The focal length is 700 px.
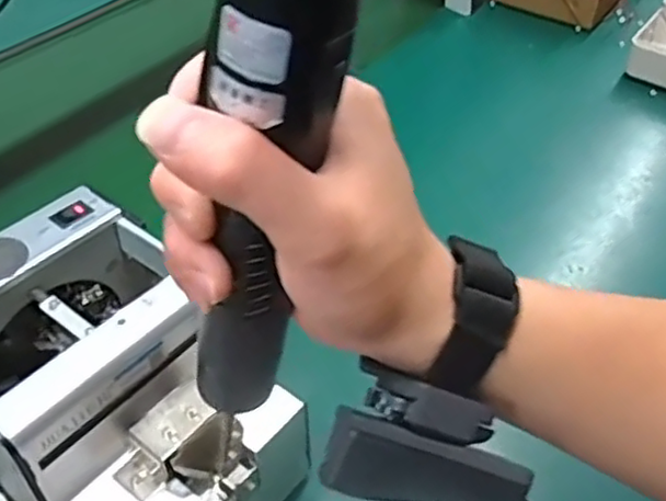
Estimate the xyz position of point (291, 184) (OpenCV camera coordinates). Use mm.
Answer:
(-12, -19, 202)

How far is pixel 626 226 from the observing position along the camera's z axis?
0.615 meters

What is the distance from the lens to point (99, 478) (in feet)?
1.211

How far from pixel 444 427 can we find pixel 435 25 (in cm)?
76.1

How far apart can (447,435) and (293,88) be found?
0.130 metres

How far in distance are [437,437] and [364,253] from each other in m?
0.075

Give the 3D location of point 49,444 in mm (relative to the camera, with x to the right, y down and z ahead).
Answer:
(-126, 87, 331)

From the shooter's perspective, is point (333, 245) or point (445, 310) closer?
point (333, 245)

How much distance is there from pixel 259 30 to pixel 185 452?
0.801 feet

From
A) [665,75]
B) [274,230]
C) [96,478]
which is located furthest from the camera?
[665,75]

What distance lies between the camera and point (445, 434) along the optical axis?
24.4cm

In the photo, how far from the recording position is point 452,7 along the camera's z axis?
89.5 centimetres

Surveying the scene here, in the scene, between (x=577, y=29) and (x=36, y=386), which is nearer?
(x=36, y=386)

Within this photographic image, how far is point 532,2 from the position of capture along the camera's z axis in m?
0.885

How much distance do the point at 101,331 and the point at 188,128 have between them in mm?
187

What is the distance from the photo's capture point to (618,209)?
629mm

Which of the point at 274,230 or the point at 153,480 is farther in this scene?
the point at 153,480

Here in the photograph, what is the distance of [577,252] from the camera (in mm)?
590

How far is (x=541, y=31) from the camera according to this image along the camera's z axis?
2.846 ft

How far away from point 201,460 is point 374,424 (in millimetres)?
156

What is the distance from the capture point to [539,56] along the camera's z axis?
2.777ft

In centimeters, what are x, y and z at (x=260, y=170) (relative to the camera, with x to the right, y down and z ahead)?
(-2.0, -2.2, 19.7)

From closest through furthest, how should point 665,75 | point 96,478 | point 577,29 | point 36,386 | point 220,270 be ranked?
point 220,270 → point 36,386 → point 96,478 → point 665,75 → point 577,29
